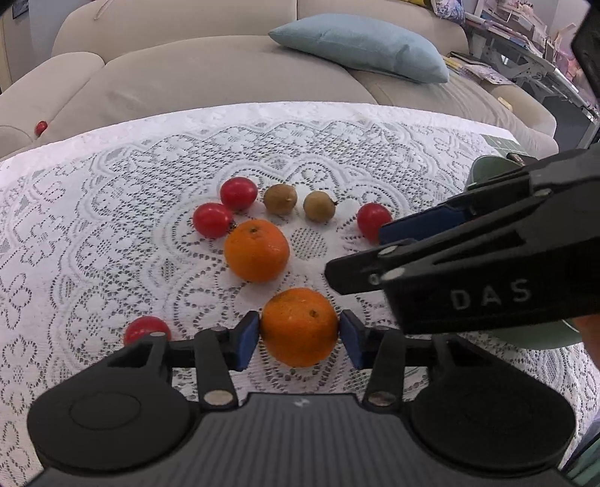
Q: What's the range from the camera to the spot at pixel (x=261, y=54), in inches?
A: 21.3 in
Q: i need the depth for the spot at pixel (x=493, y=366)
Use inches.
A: 2.5 in
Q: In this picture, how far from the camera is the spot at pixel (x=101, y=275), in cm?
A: 18.4 cm
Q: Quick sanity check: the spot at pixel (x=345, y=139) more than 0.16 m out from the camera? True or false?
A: true
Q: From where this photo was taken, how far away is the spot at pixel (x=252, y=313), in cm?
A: 14.1 cm
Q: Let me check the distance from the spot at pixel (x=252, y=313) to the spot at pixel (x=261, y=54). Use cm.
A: 64.0 cm
